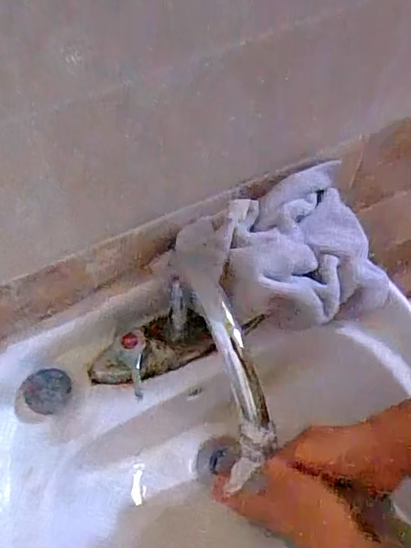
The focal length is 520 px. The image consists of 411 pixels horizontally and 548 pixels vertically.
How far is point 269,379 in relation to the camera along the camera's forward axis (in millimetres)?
631

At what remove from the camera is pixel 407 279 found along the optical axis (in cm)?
124.9

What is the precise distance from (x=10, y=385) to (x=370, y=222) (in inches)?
29.45

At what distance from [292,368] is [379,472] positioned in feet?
0.71

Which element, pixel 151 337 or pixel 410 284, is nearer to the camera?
pixel 151 337

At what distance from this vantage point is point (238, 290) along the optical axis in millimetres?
479

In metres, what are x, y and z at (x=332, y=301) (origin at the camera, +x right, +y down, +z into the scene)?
(0.118, 0.026, 0.479)

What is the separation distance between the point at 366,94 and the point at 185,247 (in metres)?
0.23

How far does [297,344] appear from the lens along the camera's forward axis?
0.61 metres

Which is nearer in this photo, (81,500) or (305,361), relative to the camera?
(81,500)

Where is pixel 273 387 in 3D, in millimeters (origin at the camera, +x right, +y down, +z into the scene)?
(84, 141, 633)

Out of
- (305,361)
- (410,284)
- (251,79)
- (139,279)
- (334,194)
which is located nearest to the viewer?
(251,79)

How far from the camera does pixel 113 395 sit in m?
0.52

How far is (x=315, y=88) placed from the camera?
1.557ft

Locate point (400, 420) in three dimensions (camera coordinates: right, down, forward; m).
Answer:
(0.161, 0.121, 0.418)

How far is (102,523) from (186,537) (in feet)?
0.30

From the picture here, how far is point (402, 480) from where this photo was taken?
409 millimetres

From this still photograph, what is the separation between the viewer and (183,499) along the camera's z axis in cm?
56.3

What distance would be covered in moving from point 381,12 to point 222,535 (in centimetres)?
51.1

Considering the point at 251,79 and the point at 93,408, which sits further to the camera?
the point at 93,408

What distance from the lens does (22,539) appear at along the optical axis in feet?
1.50

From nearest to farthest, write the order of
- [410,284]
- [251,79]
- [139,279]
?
1. [251,79]
2. [139,279]
3. [410,284]
